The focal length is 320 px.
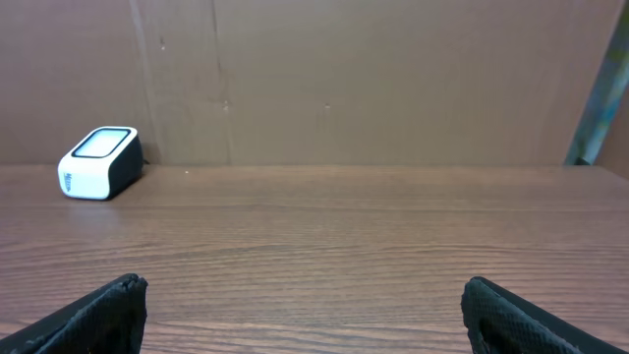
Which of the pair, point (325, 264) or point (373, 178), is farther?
point (373, 178)

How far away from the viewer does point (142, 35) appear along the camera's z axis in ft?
1.80

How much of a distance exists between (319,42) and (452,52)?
0.752 feet

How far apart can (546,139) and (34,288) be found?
0.82 metres

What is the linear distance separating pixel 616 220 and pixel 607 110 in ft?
0.81

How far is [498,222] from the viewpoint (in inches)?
17.75

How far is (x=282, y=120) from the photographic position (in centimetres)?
60.7

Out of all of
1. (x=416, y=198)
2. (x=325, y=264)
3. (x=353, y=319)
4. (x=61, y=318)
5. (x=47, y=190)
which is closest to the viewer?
(x=61, y=318)

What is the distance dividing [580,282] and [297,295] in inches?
12.19

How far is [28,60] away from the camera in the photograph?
57.6 centimetres

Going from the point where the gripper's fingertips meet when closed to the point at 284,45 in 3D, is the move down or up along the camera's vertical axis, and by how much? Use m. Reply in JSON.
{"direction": "up", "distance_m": 0.259}

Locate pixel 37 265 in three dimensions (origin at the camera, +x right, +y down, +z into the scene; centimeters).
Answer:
(-32.8, 10.8, 37.8)

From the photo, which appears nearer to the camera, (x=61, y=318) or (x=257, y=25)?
(x=61, y=318)

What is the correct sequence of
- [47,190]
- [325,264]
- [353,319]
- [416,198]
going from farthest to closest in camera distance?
[47,190] > [416,198] > [325,264] > [353,319]

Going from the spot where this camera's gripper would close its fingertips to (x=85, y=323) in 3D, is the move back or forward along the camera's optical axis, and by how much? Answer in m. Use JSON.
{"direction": "back", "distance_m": 0.026}

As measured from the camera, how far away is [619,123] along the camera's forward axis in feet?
1.90

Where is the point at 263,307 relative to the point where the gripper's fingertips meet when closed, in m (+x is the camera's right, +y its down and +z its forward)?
(-0.048, 0.097, 0.224)

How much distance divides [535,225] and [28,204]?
0.77m

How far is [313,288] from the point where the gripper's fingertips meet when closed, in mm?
262

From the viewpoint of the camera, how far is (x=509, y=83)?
0.56 meters

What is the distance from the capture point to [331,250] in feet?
1.31

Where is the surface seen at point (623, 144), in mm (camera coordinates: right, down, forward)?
(571, -58, 579)

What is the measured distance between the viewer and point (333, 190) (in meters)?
0.54

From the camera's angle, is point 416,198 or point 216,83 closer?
point 416,198

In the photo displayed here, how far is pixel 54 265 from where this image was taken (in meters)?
0.38

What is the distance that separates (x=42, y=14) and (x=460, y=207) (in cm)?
76.2

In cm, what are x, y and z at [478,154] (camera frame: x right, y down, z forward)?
(32.8, -4.1, 62.5)
